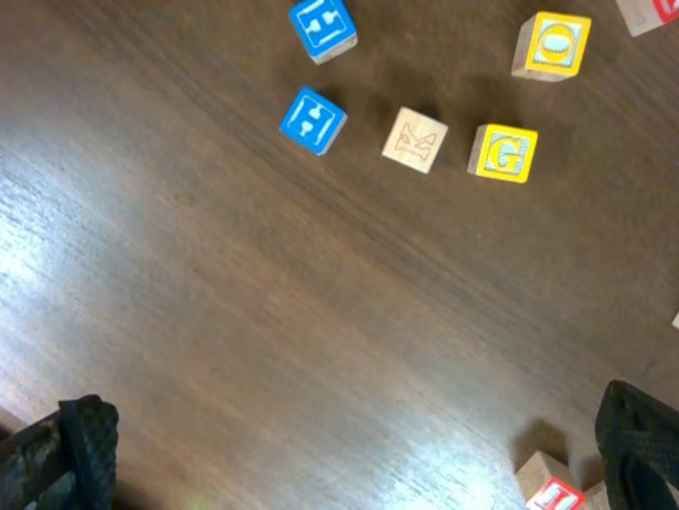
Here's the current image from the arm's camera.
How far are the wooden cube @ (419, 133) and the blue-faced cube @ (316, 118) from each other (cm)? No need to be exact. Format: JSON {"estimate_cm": 6}
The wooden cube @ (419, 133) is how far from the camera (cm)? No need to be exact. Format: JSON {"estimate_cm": 28}
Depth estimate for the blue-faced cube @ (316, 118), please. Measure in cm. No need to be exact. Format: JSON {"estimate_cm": 28}
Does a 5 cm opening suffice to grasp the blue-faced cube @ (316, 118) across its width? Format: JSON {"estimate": true}
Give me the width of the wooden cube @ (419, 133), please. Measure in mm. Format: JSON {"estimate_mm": 30}
